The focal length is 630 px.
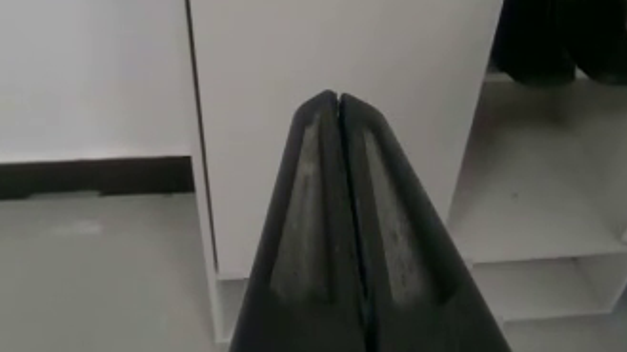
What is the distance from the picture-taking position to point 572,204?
72.5 centimetres

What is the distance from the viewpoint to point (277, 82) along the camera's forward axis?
473 millimetres

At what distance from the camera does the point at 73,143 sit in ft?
2.634

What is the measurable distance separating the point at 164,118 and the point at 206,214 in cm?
27.2

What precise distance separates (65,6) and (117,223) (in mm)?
298

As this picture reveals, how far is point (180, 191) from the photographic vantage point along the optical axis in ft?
2.859

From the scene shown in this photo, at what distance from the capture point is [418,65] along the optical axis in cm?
48.0

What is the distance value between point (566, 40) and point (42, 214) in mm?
675

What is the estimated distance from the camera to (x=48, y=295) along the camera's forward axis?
0.747 meters

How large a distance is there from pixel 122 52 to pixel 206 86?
0.974 ft

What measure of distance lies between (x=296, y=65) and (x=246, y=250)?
211 millimetres

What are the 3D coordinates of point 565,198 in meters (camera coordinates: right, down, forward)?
(0.288, 0.025, 0.731)

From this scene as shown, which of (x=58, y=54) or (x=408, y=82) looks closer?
(x=408, y=82)

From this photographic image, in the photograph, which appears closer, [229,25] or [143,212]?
[229,25]

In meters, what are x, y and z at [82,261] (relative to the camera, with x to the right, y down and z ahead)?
(-0.292, 0.108, 0.782)

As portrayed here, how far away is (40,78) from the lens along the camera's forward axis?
28.63 inches

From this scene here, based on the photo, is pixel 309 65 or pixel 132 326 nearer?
pixel 309 65

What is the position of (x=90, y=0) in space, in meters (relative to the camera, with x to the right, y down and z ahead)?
(-0.245, -0.192, 0.663)

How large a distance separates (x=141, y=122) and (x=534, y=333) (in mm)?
543

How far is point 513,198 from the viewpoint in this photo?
728 millimetres

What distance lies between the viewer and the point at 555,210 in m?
0.720
